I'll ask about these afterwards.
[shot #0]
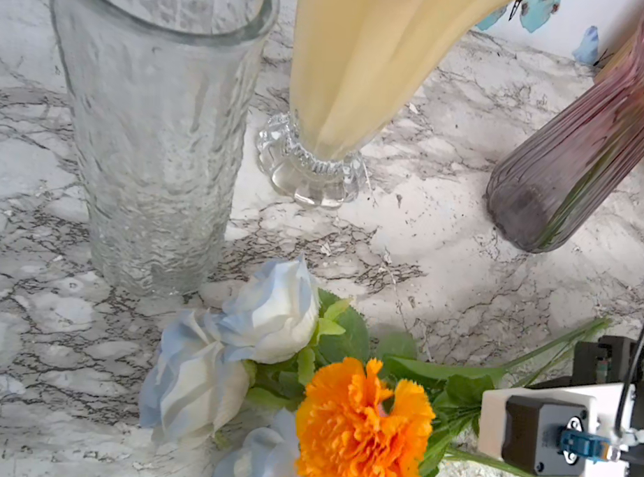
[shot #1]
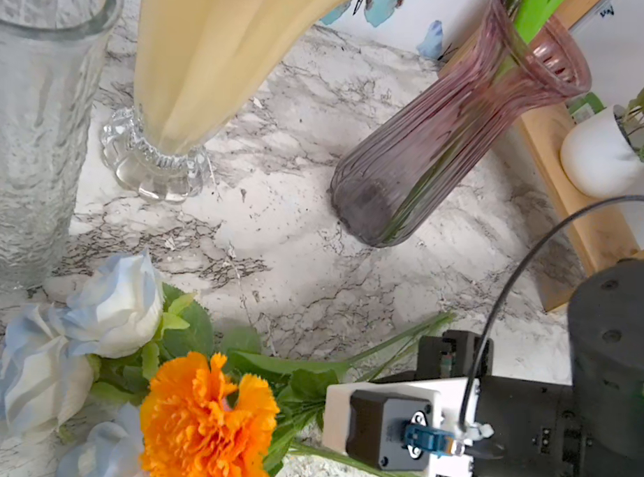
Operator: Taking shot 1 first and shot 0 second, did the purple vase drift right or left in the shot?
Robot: right
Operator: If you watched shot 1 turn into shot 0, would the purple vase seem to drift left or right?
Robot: right
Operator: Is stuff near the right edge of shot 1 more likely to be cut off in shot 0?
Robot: yes
